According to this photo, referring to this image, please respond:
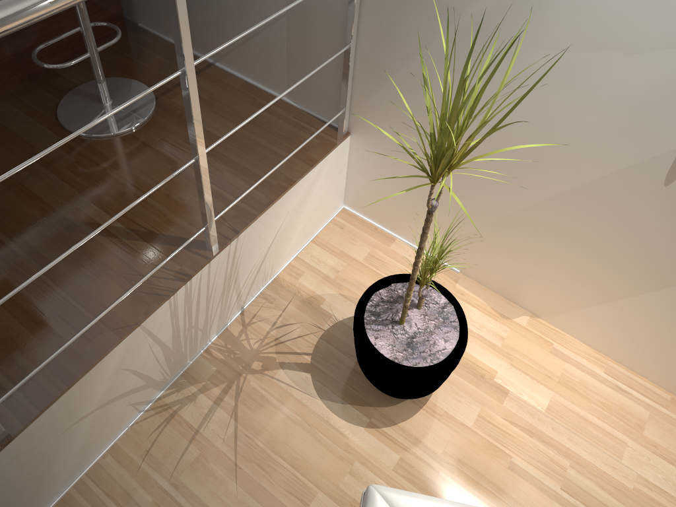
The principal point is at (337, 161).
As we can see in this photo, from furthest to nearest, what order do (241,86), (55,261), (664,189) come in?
(241,86)
(664,189)
(55,261)

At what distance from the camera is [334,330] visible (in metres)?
2.23

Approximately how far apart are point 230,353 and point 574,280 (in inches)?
50.7

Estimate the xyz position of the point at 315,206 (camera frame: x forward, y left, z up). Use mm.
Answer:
(2430, 93, -190)

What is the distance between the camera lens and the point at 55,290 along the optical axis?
1.77 meters

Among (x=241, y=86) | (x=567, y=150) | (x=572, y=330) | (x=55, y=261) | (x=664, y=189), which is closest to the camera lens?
(x=55, y=261)

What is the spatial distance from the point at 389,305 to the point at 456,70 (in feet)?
2.68

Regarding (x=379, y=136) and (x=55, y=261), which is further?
(x=379, y=136)

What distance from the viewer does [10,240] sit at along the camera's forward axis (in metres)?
1.89

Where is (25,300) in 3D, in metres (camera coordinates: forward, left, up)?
(1.74, 0.94, -0.42)

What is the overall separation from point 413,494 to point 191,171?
1.33 metres

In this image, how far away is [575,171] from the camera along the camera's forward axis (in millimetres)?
1848

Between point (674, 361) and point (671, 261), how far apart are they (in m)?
0.47

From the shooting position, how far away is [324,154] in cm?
228

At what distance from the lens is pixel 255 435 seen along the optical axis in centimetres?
193

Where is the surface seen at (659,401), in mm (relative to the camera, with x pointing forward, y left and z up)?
(2107, -1170, -875)

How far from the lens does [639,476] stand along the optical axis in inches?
75.3

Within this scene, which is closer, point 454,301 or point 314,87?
point 454,301

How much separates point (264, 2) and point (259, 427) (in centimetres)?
155

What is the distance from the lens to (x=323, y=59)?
224 cm

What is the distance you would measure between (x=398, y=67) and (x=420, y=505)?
1.33 metres

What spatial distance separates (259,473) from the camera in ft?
6.07

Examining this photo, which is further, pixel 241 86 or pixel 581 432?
pixel 241 86
